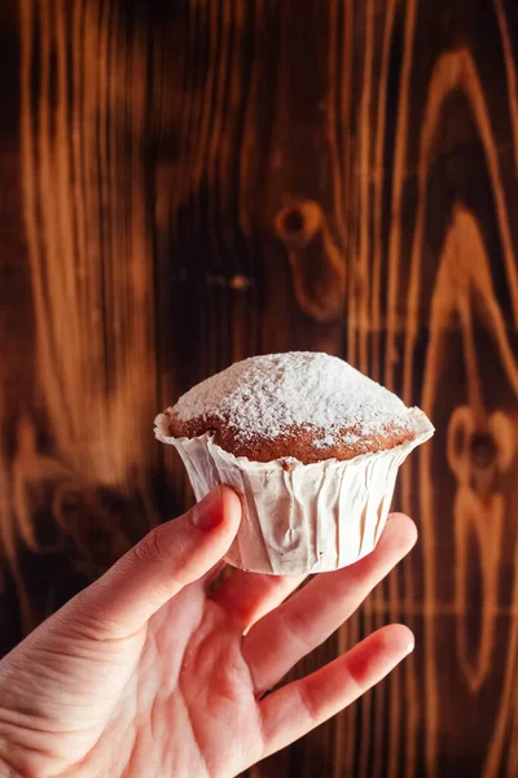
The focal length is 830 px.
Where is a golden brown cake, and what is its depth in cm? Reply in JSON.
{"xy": [295, 455], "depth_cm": 23.1}
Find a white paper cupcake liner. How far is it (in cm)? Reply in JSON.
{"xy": [301, 502], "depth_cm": 23.7}
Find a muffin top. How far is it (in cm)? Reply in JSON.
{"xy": [293, 409], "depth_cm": 23.6}
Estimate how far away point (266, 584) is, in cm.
29.6
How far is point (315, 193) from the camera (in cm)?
30.7
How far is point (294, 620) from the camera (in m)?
0.296
